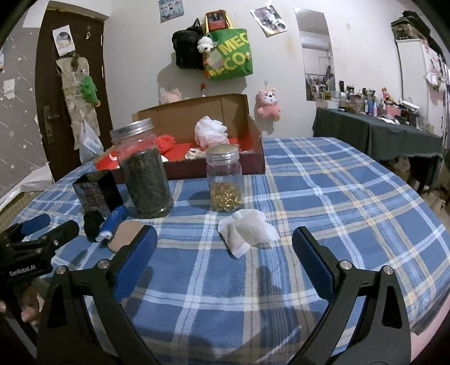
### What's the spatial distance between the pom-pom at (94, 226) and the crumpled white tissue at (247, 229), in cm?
The vector from the pom-pom at (94, 226) to the crumpled white tissue at (247, 229) has a length of 18.9 cm.

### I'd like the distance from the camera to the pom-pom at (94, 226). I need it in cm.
The z-distance from the camera to the pom-pom at (94, 226) is 17.0 cm.

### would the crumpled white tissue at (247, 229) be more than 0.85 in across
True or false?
True

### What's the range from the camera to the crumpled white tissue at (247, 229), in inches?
From the lens, the crumpled white tissue at (247, 229) is about 6.4 in away.

